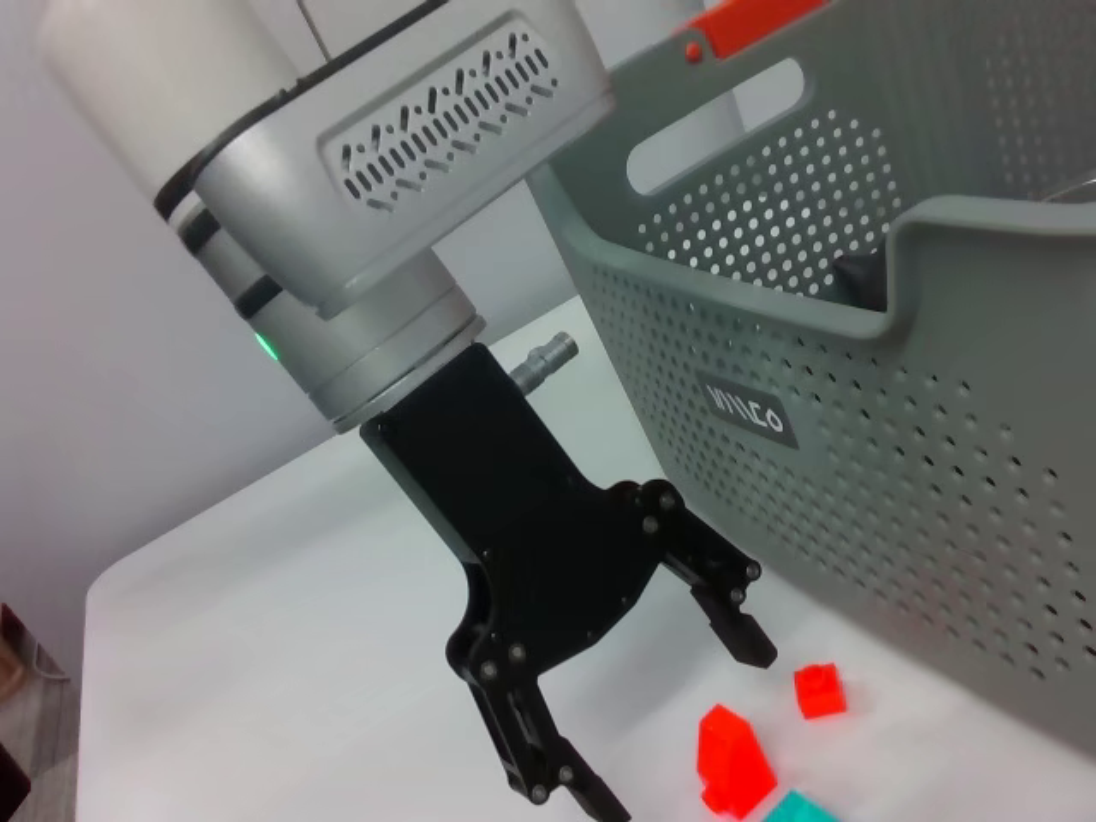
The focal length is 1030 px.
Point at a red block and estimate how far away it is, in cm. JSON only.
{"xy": [732, 762], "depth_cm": 34.5}
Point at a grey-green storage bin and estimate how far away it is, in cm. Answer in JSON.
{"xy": [899, 454], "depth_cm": 29.9}
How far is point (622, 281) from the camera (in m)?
0.402
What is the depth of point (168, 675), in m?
0.581
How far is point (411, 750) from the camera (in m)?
0.446
